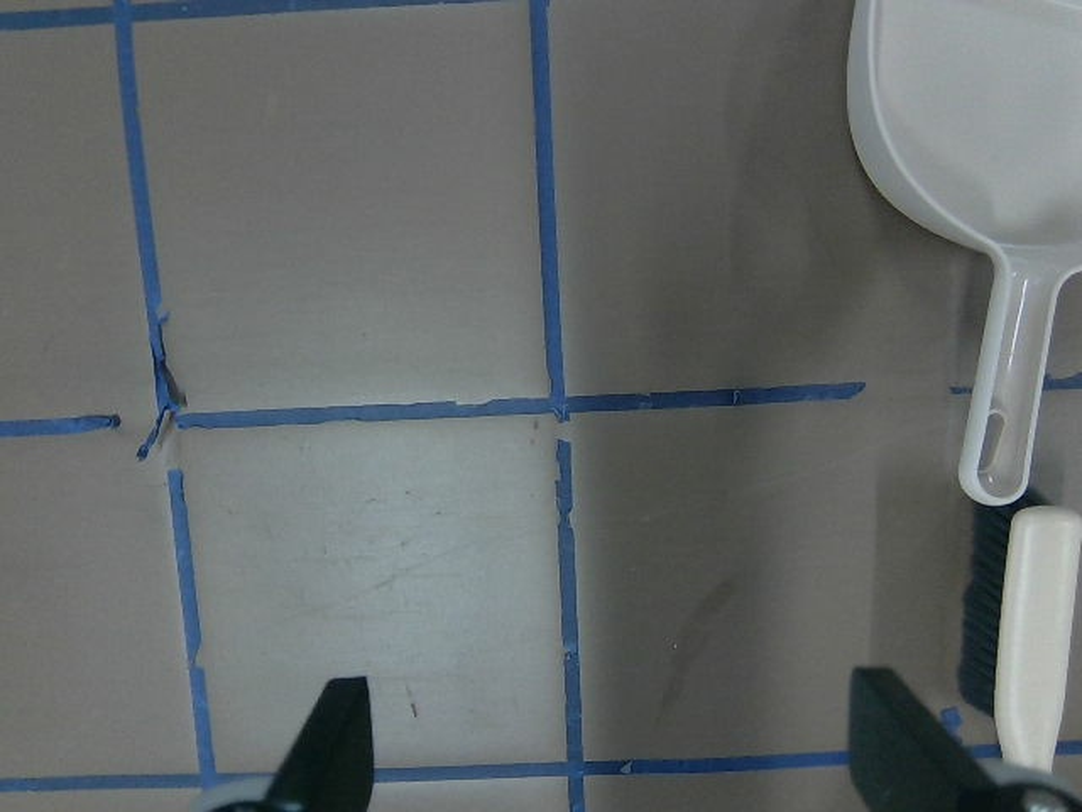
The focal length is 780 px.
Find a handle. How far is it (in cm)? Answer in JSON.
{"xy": [1045, 533], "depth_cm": 42.9}
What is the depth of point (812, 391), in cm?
47.5
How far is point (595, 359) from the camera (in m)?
0.47
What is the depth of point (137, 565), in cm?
49.4
